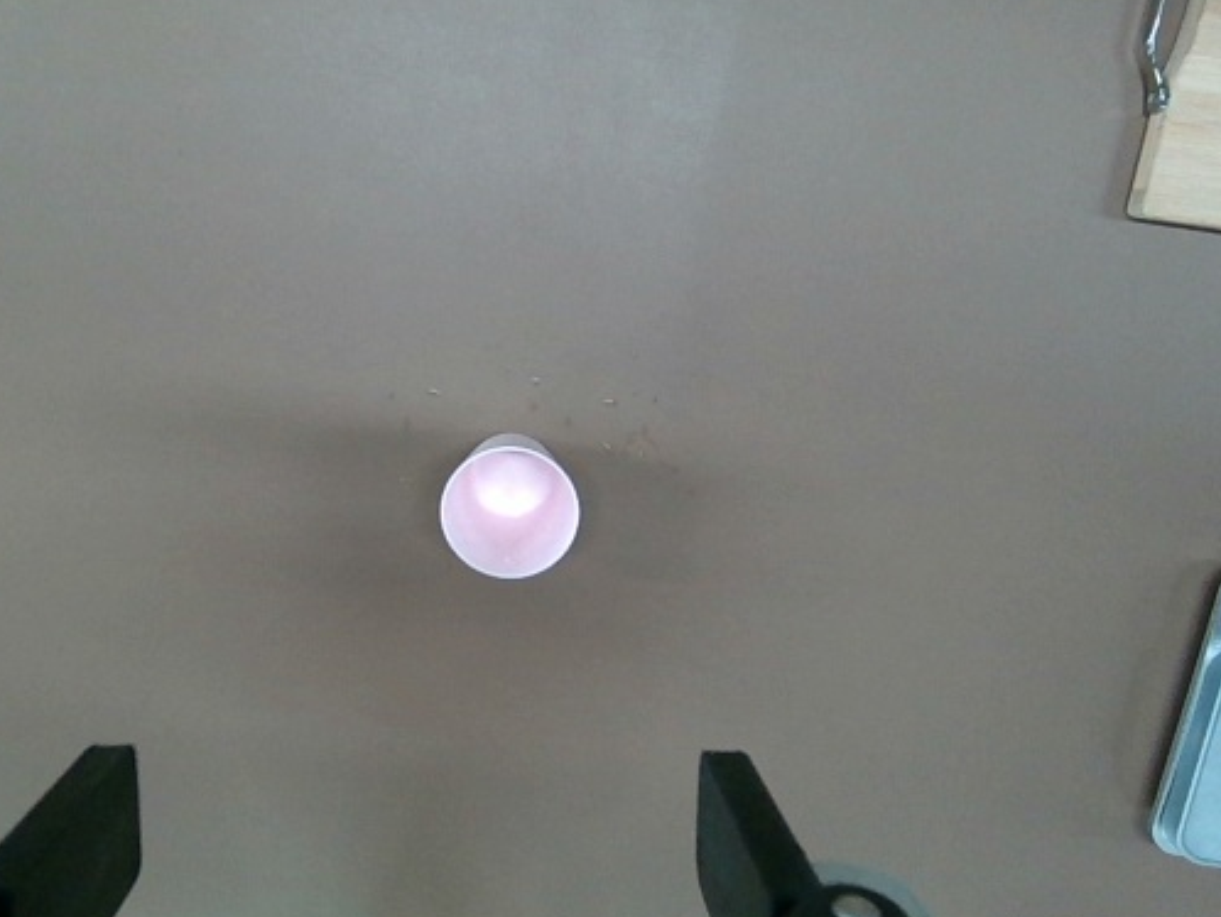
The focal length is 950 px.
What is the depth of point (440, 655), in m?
0.635
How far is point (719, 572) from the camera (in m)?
0.619
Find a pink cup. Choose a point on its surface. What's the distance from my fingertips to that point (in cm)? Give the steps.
Where the fingertips would meet: at (423, 771), depth ≈ 16.4 cm
Pink cup: at (508, 511), depth ≈ 61.1 cm
Forward = object depth − fingertip depth = 61.1 − 16.4 = 44.7 cm
Right of the fingertips ≈ 2.7 cm
Down from the fingertips ≈ 0.1 cm
Total distance = √(forward² + right² + down²) = √(44.7² + 2.7² + 0.1²) = 44.8 cm
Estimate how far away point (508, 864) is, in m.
0.664
